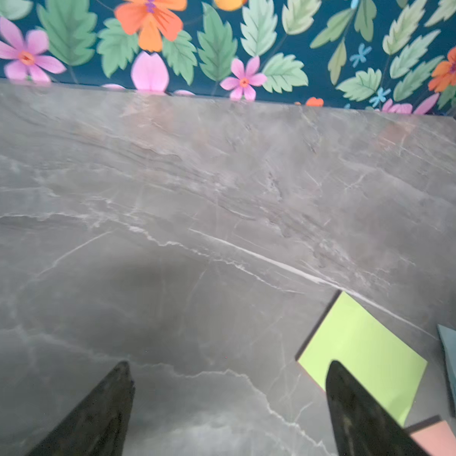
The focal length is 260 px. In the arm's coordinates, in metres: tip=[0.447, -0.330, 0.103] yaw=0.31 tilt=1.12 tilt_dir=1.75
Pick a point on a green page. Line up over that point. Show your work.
Green page: at (351, 339)
Spot straight below the gripper: (199, 395)
Error right in the picture ~ 0.120 m
Error up in the picture ~ 0.038 m
Picture right, in the arm's axes = (cos(yaw), sin(yaw)) = (cos(0.31), sin(0.31)) = (0.952, 0.305)
Picture up, in the arm's axes = (-sin(yaw), cos(yaw)) = (-0.305, 0.952)
Move = error right * picture right + error up * picture up = 0.120 * (0.952, 0.305) + 0.038 * (-0.305, 0.952) = (0.103, 0.073) m
New position = tip + move = (0.447, -0.330) + (0.103, 0.073) = (0.550, -0.257) m
Length of the move = sqrt(0.103**2 + 0.073**2) = 0.126 m
Lined up already (within 0.02 m)? 0.126 >= 0.02, so no
